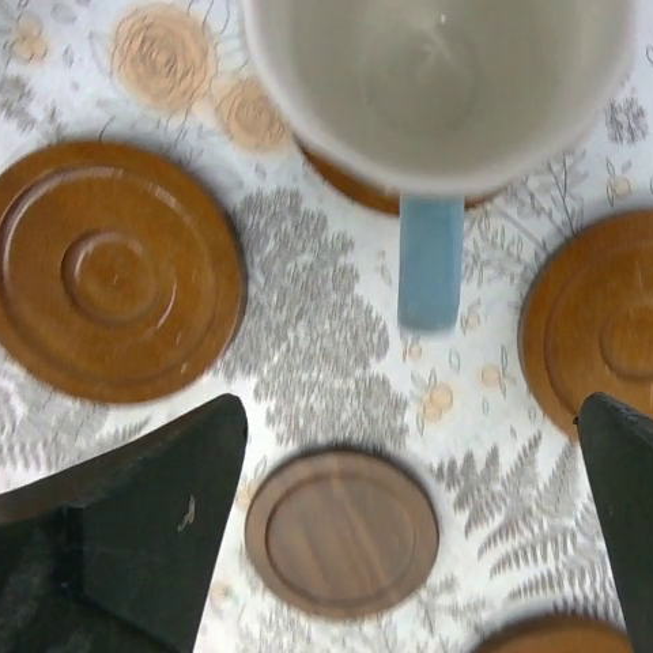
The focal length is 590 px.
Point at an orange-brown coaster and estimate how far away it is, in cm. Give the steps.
Location: (106, 271)
Edges: (6, 170), (205, 369)
Apparent span = √((205 − 6)² + (369 − 170)²) = 281 px
Physical span ≈ 10.9 cm
Distance from the camera = focal length × physical span / apparent span = 590 × 10.9 / 281 = 22.9 cm
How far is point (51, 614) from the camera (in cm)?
7.1
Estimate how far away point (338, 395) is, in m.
0.263
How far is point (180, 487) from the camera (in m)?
0.108
